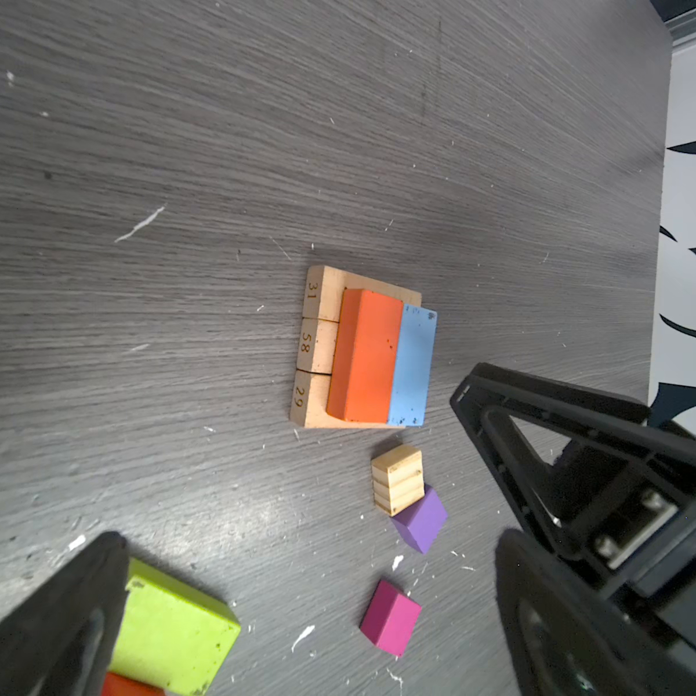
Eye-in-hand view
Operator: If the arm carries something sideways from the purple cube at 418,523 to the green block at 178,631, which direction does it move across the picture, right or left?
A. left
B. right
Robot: A.
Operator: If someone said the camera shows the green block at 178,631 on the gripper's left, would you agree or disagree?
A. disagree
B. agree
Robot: B.
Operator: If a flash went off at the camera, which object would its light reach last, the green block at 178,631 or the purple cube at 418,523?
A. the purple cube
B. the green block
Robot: A.
